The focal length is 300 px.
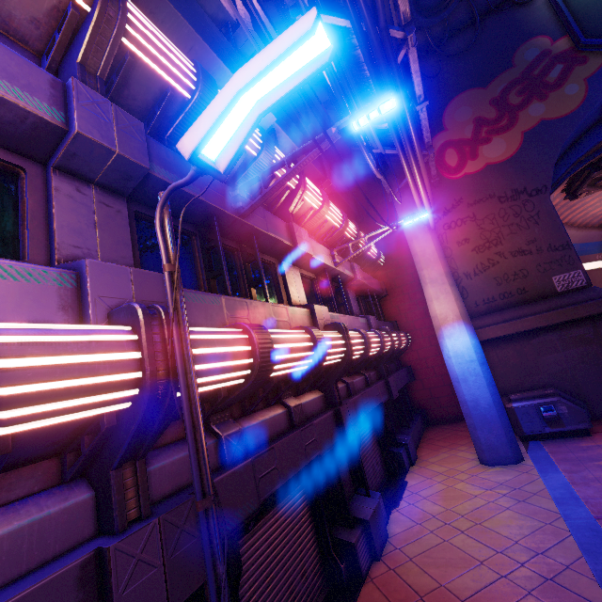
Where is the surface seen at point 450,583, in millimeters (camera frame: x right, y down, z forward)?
(2508, 4754, 5062)

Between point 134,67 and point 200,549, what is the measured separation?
614 centimetres

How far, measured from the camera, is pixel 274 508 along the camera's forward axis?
4.92 metres

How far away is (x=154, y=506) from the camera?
3035mm

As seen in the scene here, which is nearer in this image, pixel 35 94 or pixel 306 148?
pixel 35 94

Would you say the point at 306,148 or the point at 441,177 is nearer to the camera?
the point at 306,148

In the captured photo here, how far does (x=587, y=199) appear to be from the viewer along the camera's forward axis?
2430 cm

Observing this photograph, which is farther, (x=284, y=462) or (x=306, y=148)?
(x=306, y=148)

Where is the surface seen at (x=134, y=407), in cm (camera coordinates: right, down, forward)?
(-143, 91, 257)

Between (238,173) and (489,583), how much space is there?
891cm

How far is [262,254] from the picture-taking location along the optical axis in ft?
23.9

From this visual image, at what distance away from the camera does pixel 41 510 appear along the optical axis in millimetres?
2402

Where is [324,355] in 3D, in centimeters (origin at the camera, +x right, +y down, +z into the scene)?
(44, 103, 573)

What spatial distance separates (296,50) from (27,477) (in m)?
3.92

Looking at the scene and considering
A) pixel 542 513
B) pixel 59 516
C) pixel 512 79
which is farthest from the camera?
pixel 512 79

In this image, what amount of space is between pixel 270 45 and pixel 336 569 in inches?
297

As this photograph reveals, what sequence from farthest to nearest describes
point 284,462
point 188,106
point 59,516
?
point 188,106
point 284,462
point 59,516

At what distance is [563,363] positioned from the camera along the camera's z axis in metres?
11.1

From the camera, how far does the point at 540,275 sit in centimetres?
1202

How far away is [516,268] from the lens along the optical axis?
12.4 m

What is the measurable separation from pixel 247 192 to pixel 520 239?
37.9ft

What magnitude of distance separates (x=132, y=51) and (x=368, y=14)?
13.6 feet

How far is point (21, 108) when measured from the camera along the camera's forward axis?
2.97m
